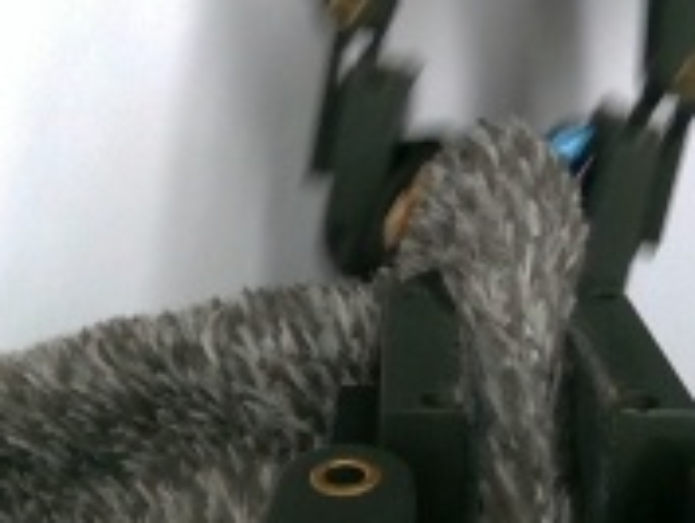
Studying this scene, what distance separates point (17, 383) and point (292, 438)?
3.2 centimetres

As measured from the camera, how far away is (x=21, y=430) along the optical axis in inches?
3.96

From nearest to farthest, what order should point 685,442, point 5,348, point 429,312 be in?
point 685,442 < point 429,312 < point 5,348

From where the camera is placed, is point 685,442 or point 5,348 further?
point 5,348

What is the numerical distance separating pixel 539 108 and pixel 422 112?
2.9 centimetres

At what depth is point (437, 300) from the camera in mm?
94

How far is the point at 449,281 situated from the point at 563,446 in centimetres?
2.4

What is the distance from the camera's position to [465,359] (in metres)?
0.08

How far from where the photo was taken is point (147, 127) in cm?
20.7

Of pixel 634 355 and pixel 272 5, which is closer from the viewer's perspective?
pixel 634 355

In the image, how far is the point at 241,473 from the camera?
0.10m

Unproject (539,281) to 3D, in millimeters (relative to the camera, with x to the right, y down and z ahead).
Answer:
(21, 2, 91)

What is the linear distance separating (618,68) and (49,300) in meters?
0.15

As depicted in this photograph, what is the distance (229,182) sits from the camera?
0.662 feet

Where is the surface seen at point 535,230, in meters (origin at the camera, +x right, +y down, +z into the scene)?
(0.021, -0.004, 0.095)

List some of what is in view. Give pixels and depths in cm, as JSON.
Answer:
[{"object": "grey fuzzy cloth", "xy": [159, 442], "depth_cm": 10.0}]

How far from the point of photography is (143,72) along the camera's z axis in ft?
0.70

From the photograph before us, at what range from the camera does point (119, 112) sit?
0.21m
